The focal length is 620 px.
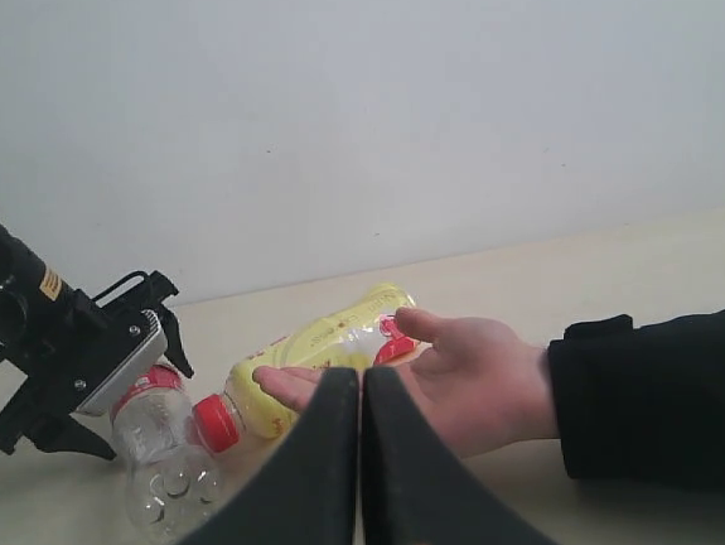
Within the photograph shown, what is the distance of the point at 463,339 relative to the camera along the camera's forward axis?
0.338 meters

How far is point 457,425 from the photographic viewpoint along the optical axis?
316 millimetres

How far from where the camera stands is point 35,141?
66.4 cm

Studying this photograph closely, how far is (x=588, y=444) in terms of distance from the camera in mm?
299

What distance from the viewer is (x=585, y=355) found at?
1.006ft

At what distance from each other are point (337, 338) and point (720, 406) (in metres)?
0.265

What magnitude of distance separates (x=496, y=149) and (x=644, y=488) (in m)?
0.366

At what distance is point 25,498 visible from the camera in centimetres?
48.6

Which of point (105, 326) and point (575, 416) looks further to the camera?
point (105, 326)

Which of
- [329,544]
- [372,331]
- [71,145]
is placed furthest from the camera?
[71,145]

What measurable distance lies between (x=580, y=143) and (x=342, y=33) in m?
0.259

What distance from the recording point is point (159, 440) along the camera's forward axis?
1.427 feet

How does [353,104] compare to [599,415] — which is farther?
[353,104]

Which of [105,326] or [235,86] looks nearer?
[105,326]

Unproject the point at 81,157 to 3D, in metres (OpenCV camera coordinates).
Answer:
(-0.304, -0.125, 0.669)

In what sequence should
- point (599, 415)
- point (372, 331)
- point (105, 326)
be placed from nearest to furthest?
1. point (599, 415)
2. point (105, 326)
3. point (372, 331)

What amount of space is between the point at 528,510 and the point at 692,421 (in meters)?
0.123

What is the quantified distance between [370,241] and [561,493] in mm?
375

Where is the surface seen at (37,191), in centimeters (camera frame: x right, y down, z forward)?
(-36.3, -9.1, 69.3)

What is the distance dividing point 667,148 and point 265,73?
1.324 feet

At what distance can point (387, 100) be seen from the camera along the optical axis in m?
0.612

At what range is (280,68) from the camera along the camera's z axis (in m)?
0.605

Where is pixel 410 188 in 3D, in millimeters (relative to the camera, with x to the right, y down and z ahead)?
(51, -89, 656)
